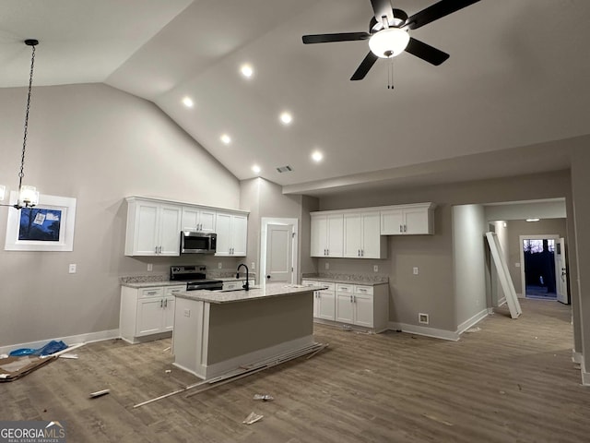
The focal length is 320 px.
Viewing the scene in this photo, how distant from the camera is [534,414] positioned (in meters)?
2.98

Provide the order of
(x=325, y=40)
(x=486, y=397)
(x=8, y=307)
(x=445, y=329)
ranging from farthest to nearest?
1. (x=445, y=329)
2. (x=8, y=307)
3. (x=486, y=397)
4. (x=325, y=40)

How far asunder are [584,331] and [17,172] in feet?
24.7

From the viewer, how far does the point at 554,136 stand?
400cm

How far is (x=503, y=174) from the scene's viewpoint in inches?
200

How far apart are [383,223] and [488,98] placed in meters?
2.96

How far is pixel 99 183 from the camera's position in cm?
528

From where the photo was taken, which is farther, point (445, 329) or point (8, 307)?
point (445, 329)

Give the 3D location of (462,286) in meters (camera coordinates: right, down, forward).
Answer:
(3.21, 1.25, 6.22)

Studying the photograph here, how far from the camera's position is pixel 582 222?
3801 mm

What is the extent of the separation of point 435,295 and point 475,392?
2.49 m

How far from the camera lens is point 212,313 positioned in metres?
3.68

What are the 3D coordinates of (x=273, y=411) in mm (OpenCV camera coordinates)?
(-197, 1725, 2951)

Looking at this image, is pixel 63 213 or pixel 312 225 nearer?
pixel 63 213

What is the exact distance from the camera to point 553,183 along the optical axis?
15.9 feet

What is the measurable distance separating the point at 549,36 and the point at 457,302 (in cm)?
427

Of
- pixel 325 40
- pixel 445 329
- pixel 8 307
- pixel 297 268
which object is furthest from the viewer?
pixel 297 268

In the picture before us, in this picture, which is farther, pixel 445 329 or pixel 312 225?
pixel 312 225

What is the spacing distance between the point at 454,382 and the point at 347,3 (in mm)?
4248

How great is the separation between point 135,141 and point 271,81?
2849 millimetres

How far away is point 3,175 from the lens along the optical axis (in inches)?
173

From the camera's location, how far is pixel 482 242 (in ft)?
25.6

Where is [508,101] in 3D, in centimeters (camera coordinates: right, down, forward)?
(246, -138, 373)
